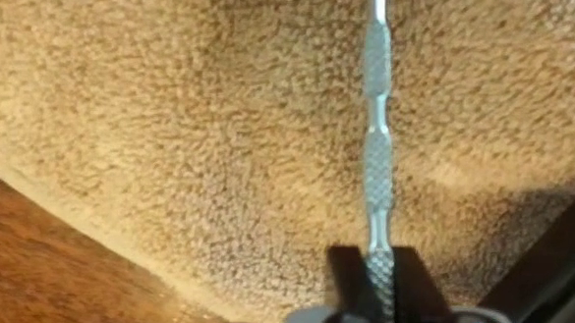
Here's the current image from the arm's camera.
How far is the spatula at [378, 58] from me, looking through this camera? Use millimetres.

Approximately 177 millimetres

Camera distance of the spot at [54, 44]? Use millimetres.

Approximately 203 millimetres

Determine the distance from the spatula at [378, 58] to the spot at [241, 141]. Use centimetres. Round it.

Approximately 6 centimetres

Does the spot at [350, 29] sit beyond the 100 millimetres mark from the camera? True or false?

True

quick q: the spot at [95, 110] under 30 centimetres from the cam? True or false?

True

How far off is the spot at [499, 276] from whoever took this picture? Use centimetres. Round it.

Approximately 24 centimetres

